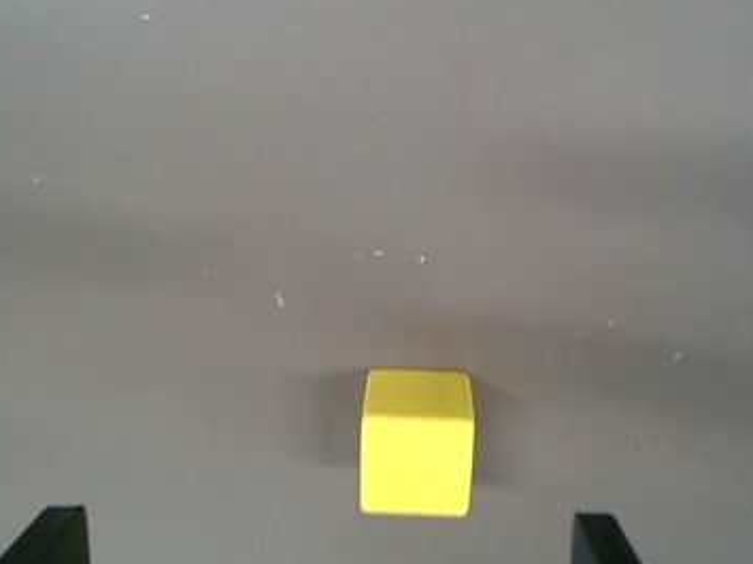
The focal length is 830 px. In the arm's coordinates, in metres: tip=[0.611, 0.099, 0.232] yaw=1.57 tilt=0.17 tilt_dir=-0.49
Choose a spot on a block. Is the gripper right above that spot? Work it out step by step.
Block: pixel (417, 426)
Spot straight below the gripper: (403, 229)
Error right in the image ≈ 0.008 m
Error up in the image ≈ -0.078 m
Image right, in the arm's axes = (cos(yaw), sin(yaw)) = (cos(1.57), sin(1.57)) = (0.001, 1.000)
Image up, in the arm's axes = (-sin(yaw), cos(yaw)) = (-1.000, 0.001)
Move = error right * image right + error up * image up = 0.008 * (0.001, 1.000) + (-0.078) * (-1.000, 0.001) = (0.078, 0.008) m
Target = tip + move = (0.611, 0.099) + (0.078, 0.008) = (0.689, 0.107) m
Length of the move = sqrt(0.078^2 + 0.008^2) = 0.078 m
Lined up (within 0.02 m)? 0.078 >= 0.02, so no
